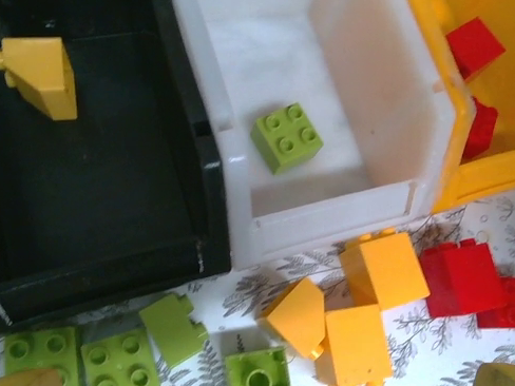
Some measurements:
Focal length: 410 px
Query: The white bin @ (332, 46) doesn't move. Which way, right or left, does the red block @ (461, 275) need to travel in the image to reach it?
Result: Left.
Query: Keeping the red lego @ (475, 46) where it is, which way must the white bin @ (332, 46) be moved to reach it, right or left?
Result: Right.
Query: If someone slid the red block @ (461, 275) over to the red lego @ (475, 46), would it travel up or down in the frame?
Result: Up.
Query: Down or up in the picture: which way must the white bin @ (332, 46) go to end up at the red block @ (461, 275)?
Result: Down.
